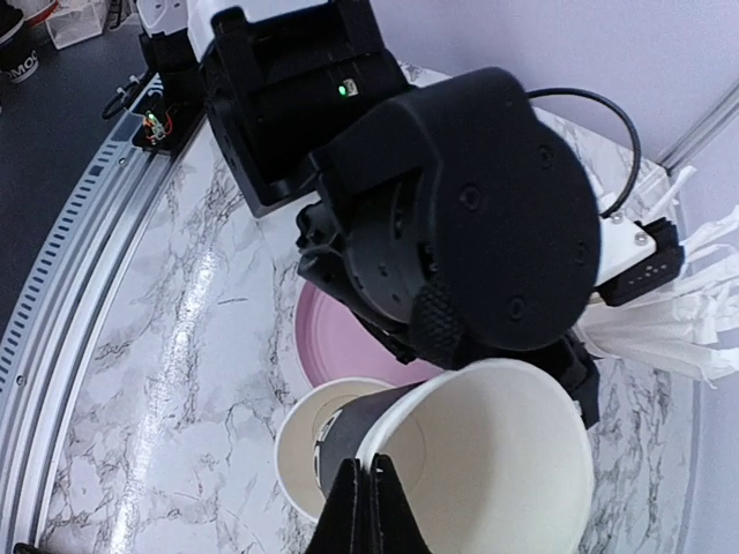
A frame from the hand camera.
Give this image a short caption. Robot arm working with cups
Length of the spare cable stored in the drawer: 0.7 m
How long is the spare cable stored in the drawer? The spare cable is 0.7 m long.
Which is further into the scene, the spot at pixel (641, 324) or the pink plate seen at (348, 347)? pink plate seen at (348, 347)
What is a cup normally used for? Holding drinks
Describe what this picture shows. A black robot arm reaches over a marble-patterned surface with white cups and a pink plate, and a metal rail runs along the left side.
